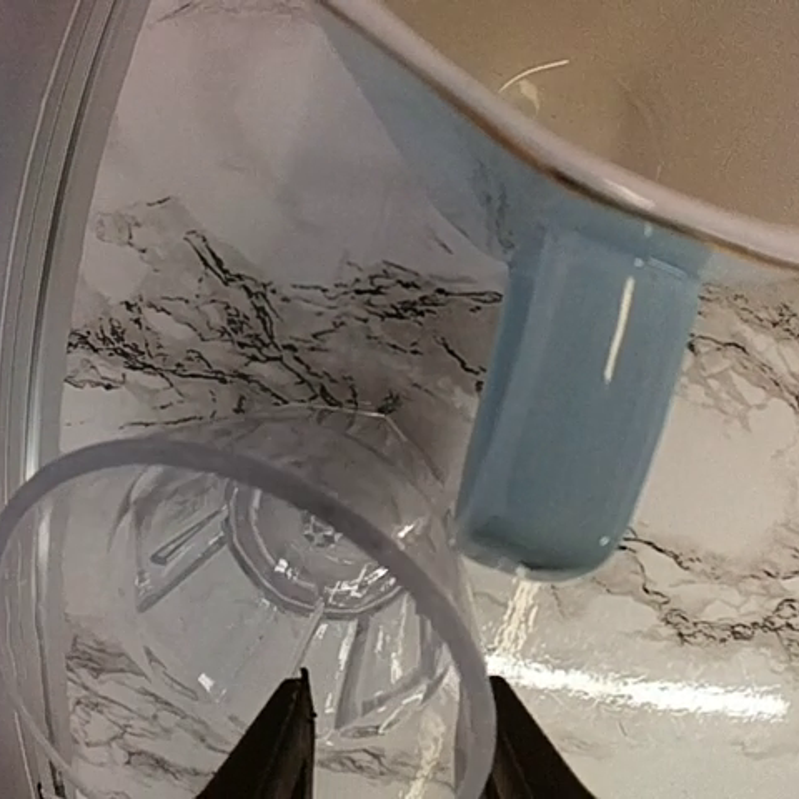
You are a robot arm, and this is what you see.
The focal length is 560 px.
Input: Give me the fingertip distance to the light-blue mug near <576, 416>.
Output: 72 mm
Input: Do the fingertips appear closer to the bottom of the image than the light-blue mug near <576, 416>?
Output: yes
